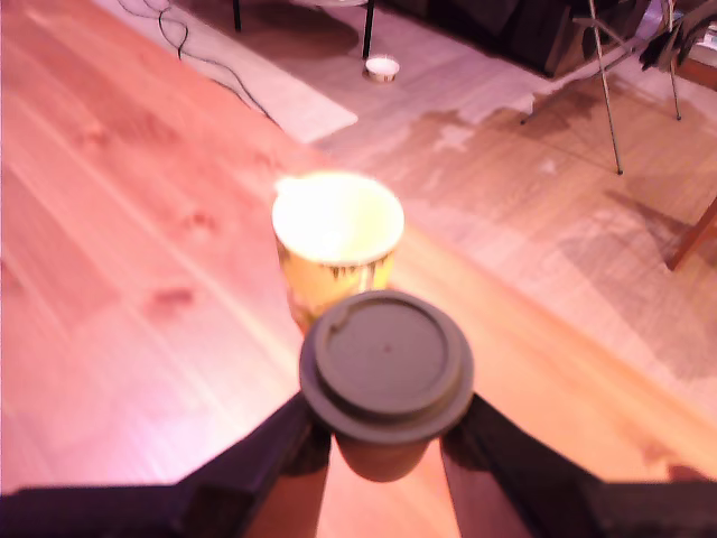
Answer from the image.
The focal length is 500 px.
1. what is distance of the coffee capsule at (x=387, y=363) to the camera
10 cm
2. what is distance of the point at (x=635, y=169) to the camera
184 cm
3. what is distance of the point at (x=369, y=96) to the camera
199 cm
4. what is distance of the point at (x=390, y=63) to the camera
212 cm
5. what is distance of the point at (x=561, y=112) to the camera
208 cm
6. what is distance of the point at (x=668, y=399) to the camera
34 cm
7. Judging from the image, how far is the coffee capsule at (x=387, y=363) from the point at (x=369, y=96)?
203 cm
